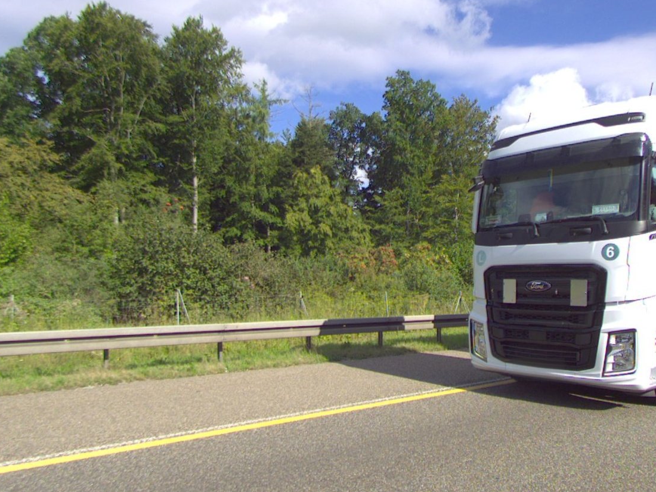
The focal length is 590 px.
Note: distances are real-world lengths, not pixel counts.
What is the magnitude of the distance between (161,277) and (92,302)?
212 cm

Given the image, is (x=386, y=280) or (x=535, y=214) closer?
(x=535, y=214)

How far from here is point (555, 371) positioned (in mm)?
7180

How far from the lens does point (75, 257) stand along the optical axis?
20.3m

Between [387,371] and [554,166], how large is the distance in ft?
13.4

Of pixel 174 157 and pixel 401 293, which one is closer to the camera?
pixel 401 293

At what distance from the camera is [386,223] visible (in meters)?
72.1

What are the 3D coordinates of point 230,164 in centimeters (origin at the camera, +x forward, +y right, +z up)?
(7291, -1188, 945)

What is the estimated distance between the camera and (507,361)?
25.4 ft

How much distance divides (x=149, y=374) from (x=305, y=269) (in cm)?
1864

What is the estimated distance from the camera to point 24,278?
1733 cm

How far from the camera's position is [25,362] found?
9935mm

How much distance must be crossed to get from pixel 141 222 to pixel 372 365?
14904mm

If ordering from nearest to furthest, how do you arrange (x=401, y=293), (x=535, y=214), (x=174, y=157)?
(x=535, y=214)
(x=401, y=293)
(x=174, y=157)

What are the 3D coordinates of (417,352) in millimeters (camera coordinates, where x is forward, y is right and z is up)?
(12233, 1877, -2137)

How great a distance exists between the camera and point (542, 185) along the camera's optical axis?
908 centimetres

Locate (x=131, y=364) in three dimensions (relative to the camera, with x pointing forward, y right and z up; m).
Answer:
(10.14, -3.37, -1.96)

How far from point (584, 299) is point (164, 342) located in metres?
6.23

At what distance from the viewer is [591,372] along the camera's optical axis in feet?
22.6

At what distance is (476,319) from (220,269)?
35.9 ft

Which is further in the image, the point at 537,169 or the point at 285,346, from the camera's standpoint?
the point at 285,346

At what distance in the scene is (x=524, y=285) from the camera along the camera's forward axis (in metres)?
7.58

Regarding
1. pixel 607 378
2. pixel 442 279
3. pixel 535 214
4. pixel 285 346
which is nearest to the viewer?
pixel 607 378
